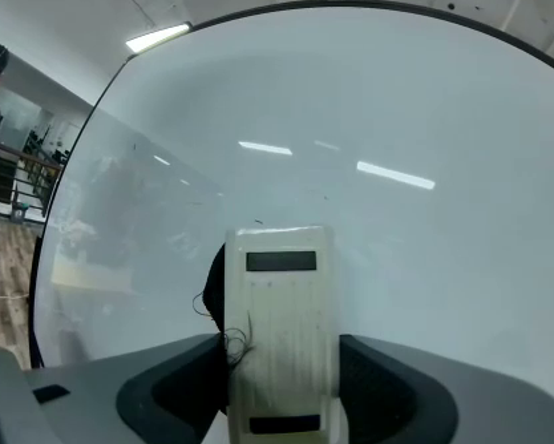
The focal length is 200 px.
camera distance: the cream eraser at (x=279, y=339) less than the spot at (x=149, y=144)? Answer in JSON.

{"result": true}

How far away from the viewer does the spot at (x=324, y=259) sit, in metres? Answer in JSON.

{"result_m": 0.092}

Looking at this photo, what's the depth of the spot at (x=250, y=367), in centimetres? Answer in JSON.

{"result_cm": 7.6}

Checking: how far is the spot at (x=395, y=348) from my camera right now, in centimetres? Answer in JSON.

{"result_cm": 6.7}

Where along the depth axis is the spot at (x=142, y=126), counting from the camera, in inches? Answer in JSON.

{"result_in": 9.4}

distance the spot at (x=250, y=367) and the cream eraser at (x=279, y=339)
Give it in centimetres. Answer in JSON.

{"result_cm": 1.9}

